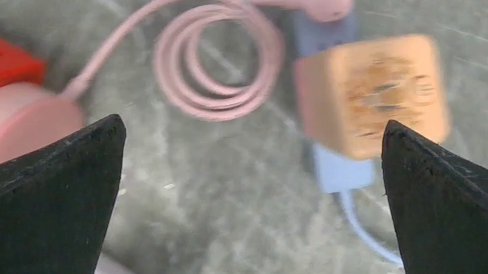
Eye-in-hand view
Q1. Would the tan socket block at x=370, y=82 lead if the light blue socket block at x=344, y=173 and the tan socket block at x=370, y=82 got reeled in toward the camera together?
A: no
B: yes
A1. B

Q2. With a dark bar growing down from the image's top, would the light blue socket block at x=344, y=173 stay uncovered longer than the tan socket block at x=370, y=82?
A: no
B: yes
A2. B

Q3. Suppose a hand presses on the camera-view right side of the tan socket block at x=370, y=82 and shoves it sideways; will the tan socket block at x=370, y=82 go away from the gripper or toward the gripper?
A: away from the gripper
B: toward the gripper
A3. B

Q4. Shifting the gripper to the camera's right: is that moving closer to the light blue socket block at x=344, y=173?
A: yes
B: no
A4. A

